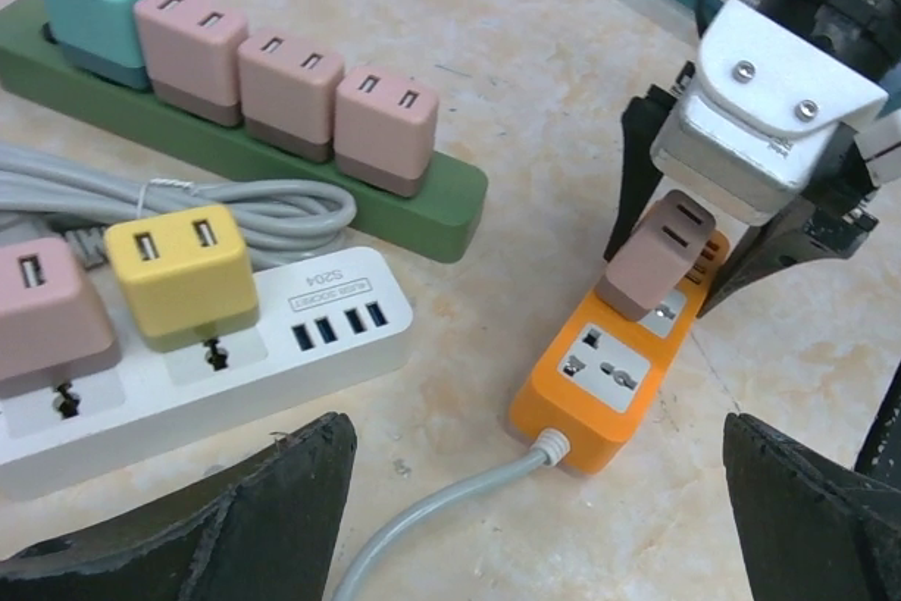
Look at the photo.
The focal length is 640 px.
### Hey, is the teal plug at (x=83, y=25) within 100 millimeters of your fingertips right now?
no

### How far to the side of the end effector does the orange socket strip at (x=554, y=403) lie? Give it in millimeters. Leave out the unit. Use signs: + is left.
-7

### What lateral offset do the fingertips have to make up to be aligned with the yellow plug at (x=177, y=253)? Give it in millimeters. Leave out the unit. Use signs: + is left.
117

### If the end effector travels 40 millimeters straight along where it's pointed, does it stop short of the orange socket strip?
yes

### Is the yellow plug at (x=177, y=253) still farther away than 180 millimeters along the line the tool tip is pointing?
no

